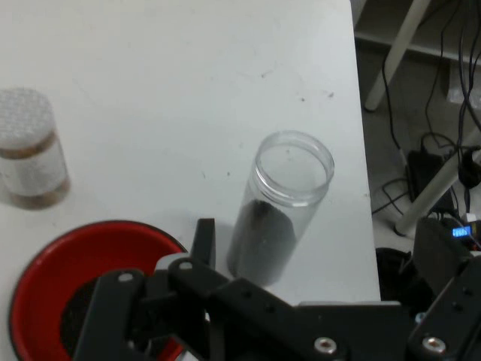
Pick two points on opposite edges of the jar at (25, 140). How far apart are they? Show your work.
Actual span ≈ 12.6 cm
Opposite edges: (14, 89), (41, 207)
Span in the image = √((41 - 14)² + (207 - 89)²) = 121 px
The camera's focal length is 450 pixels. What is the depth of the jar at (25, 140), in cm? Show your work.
Depth = focal length · actual span / span in the image = 450 · 12.6 / 121 = 46.9 cm
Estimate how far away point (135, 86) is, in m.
0.621
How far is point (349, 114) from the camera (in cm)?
64.9
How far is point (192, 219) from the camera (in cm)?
51.3
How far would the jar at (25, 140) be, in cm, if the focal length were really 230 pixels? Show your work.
Depth = focal length · actual span / span in the image = 230 · 12.6 / 121 = 24.0 cm
